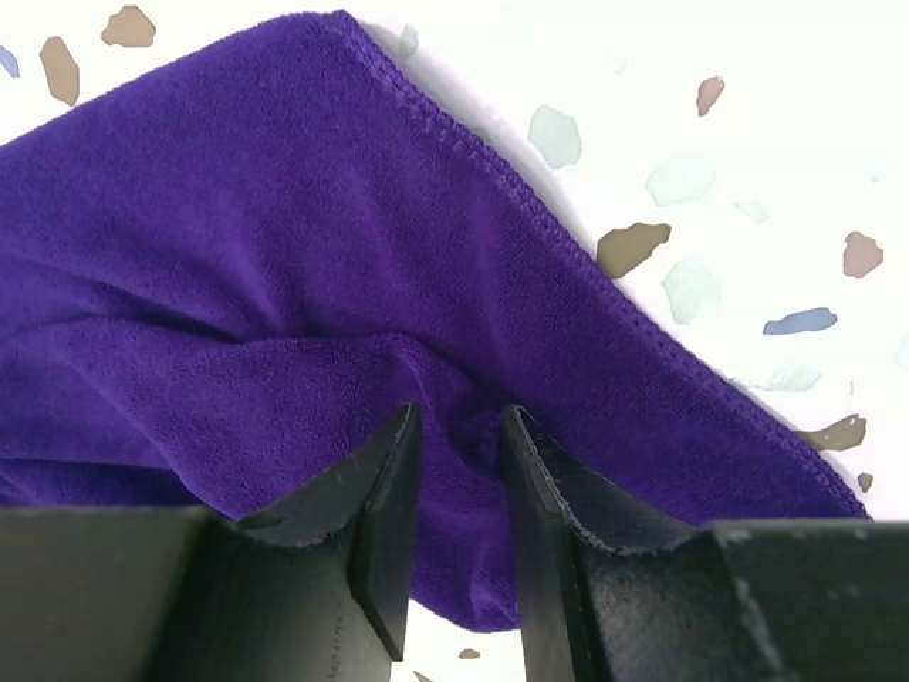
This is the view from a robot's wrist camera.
How far into the scene is the purple cloth seen at [260, 249], counting from the camera?
Answer: 166 mm
Need the left-right offset of the purple cloth seen at [260, 249] wrt the fingertips.
Answer: left 60 mm
